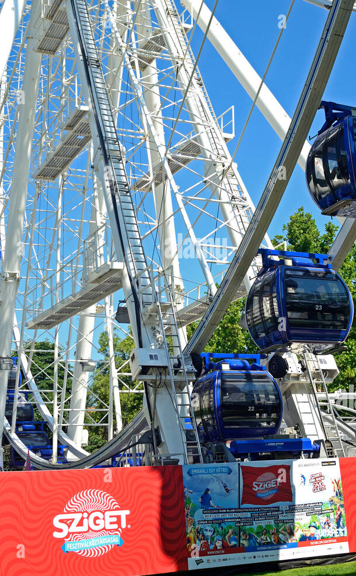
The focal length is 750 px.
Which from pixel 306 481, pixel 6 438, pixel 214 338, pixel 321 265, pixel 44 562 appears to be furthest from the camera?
pixel 214 338

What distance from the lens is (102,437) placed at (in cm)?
5752

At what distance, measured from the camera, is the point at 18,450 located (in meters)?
29.0

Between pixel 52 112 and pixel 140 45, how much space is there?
355 cm

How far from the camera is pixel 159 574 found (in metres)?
10.5

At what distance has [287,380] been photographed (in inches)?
632

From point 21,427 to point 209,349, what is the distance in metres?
14.2

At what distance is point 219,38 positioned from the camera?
1857cm

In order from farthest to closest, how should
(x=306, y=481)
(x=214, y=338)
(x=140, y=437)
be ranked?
(x=214, y=338) > (x=140, y=437) > (x=306, y=481)

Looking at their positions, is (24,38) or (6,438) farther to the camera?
(6,438)

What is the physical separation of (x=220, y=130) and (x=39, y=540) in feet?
41.0

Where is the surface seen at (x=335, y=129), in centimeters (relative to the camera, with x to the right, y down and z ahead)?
(222, -223, 1051)

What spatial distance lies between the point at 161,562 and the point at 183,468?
1.31 metres

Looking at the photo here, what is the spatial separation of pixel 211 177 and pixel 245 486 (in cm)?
956

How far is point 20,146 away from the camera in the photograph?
20050 millimetres

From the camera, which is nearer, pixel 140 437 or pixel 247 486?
pixel 247 486

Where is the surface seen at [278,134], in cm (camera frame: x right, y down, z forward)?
(228, -348, 1696)

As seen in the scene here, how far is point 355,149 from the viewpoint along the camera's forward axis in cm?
1018

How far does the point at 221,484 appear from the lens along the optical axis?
1104 cm

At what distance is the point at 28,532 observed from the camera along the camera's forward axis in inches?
386

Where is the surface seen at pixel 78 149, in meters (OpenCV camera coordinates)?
(-2.88, -4.00, 21.73)

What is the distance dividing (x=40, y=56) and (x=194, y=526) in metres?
14.5

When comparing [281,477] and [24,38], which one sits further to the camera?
[24,38]
